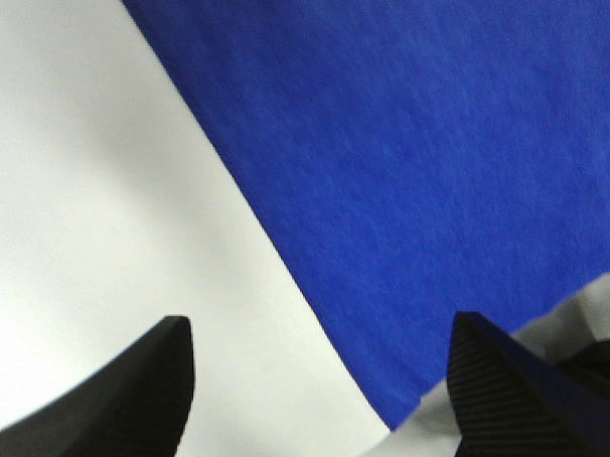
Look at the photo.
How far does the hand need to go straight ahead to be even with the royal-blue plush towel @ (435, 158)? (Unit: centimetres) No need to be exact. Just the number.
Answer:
15
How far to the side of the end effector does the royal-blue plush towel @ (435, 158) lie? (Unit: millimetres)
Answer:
right 62
